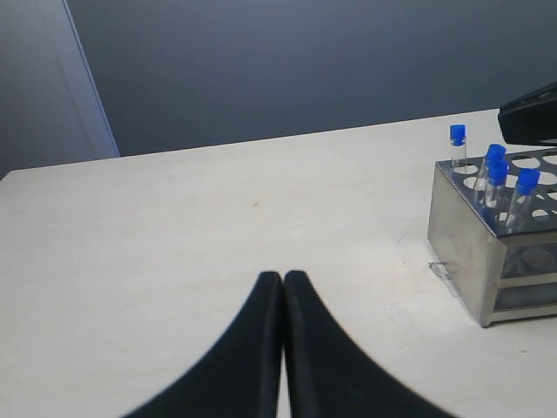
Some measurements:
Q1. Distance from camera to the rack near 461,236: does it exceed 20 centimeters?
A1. Yes

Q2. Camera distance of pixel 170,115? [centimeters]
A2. About 100.0 centimeters

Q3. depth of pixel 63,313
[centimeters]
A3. About 41.3 centimeters

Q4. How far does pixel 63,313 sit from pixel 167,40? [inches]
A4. About 26.1 inches

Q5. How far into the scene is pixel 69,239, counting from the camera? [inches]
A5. About 20.7 inches

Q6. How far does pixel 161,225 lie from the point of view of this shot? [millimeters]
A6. About 530 millimeters

